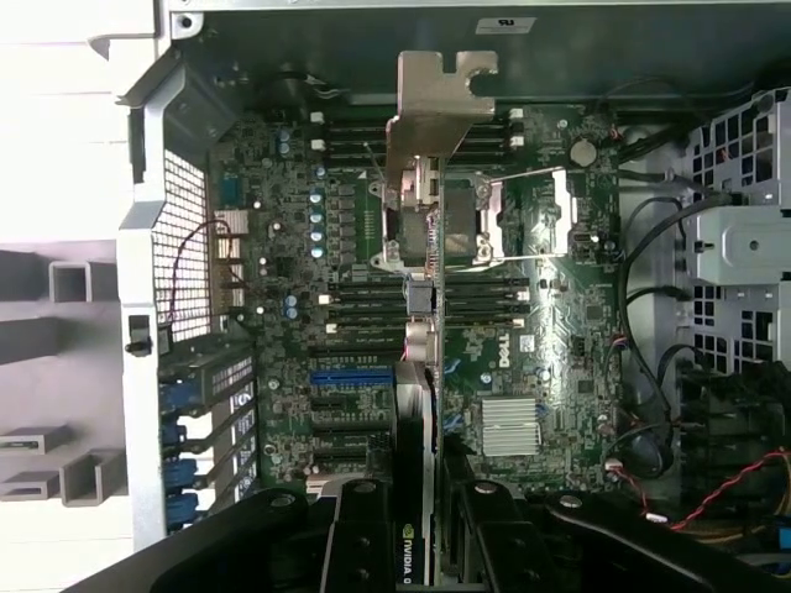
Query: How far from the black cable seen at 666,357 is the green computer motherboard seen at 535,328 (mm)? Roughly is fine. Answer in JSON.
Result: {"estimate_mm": 98}
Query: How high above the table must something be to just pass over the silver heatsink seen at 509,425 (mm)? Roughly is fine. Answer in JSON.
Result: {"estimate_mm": 20}
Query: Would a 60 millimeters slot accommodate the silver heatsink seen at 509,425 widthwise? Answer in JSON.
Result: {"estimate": true}
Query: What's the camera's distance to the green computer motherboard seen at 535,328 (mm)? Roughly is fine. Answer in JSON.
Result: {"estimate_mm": 378}
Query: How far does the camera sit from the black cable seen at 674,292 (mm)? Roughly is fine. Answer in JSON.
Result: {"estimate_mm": 386}
